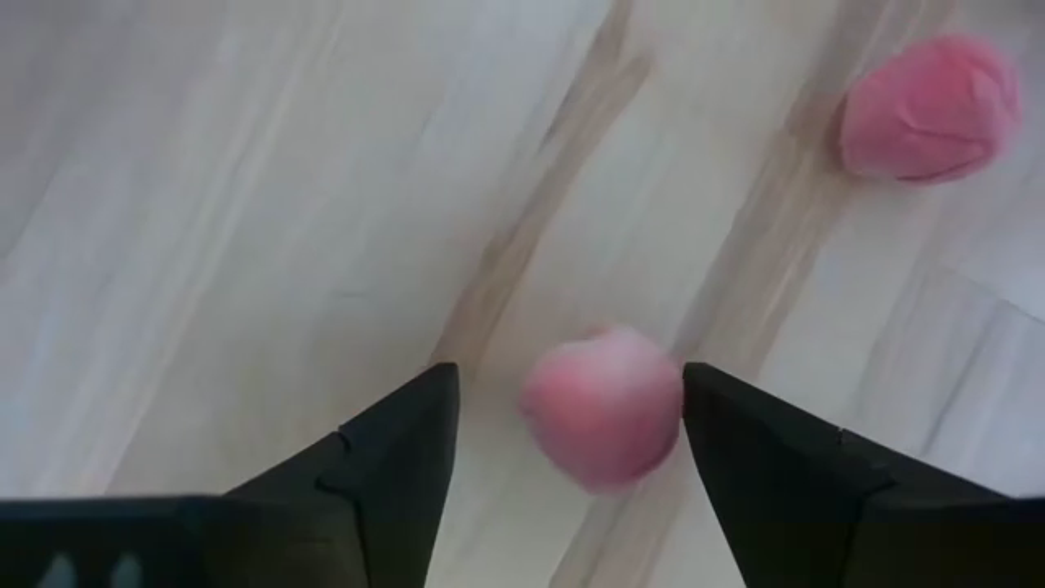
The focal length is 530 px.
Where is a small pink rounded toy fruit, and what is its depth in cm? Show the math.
Location: (931, 123)
Endpoints: (923, 43), (936, 181)
Size in the image = sqrt((936 - 923)^2 + (181 - 43)^2) = 139 px
Real size ≈ 2.8 cm
Depth = focal length * real size / size in the image = 530 * 2.8 / 139 = 10.7 cm
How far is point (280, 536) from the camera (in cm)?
4.4
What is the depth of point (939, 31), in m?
0.126
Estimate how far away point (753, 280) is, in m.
0.122
